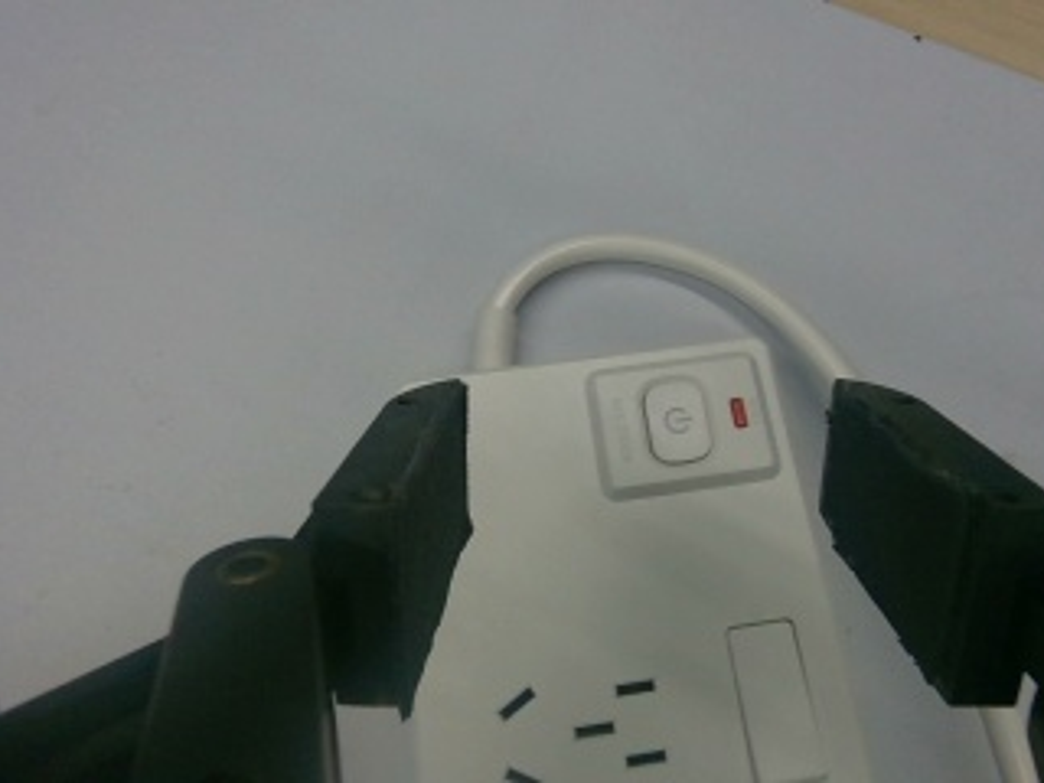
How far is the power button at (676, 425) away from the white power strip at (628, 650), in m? 0.046
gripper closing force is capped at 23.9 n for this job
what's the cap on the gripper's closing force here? the closing force is capped at 23.9 n.
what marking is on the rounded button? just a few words a power symbol
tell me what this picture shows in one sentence a white power strip with a curved cord lies on a pale surface, with two dark gripper fingers on either side of it.
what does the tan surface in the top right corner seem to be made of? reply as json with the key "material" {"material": "wood"}
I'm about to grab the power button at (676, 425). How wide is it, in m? 0.013
